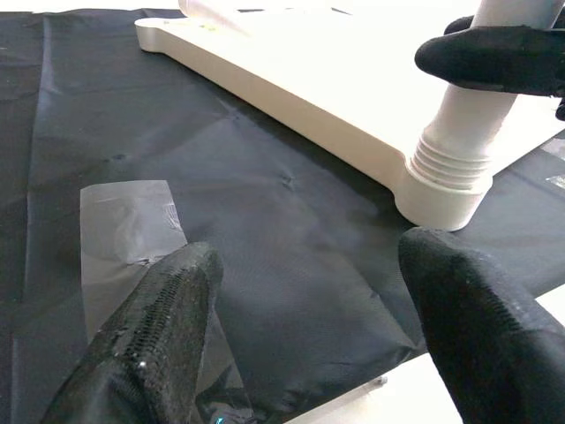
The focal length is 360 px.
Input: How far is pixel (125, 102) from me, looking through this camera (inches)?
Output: 11.9
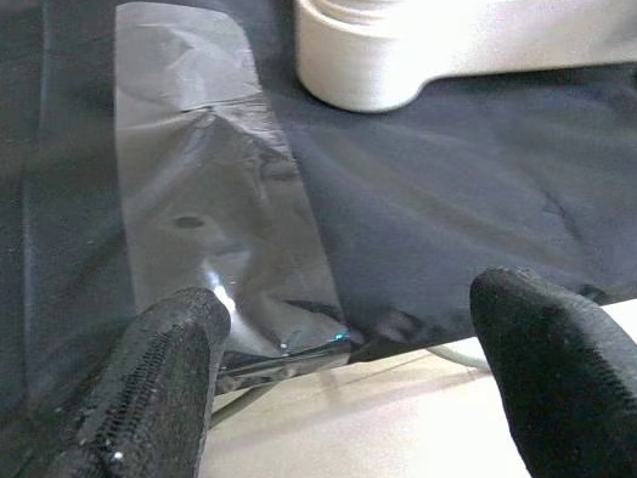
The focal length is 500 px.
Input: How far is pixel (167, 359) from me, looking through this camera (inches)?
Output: 2.8
